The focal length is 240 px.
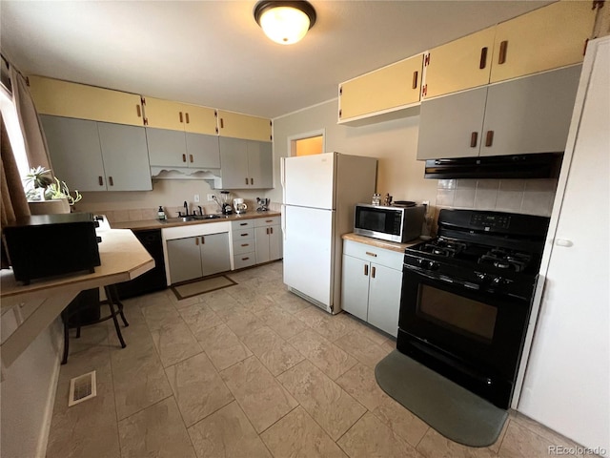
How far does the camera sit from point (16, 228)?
825 mm

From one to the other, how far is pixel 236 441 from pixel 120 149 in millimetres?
3257

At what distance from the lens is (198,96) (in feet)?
10.2

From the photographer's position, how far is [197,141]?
351 centimetres

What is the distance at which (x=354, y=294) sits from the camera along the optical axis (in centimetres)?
249

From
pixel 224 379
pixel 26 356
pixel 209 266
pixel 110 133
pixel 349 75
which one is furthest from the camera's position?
pixel 209 266

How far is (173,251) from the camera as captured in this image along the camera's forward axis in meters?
3.21

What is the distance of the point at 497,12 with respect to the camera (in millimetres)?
1514

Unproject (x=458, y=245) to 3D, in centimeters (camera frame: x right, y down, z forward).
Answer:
(122, 13, 195)

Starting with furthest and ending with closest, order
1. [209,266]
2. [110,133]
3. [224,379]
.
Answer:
[209,266] > [110,133] > [224,379]

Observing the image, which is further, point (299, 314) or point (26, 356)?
point (299, 314)

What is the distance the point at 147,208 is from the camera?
3482mm

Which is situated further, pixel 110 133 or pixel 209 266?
pixel 209 266

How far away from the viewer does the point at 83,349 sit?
2.08 m

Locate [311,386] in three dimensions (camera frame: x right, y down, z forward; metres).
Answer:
(0.04, 1.13, 1.75)

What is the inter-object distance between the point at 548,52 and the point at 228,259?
377cm

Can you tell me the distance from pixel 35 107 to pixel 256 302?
118 inches

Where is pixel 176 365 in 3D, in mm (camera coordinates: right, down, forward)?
(-1013, 1081, 1934)

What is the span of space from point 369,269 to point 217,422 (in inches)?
63.9

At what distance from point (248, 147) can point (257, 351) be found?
3.11m

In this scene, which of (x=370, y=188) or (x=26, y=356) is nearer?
(x=26, y=356)

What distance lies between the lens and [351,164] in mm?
2479

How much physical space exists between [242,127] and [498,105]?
130 inches
